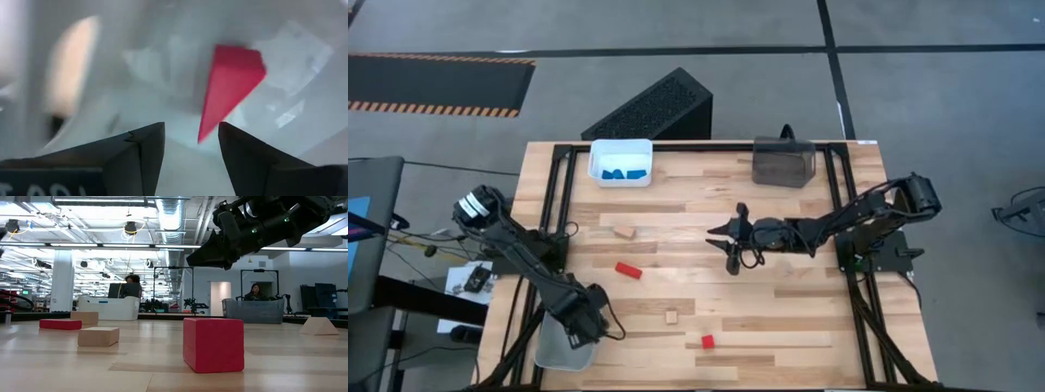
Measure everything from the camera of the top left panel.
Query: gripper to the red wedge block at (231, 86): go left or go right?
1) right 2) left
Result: 1
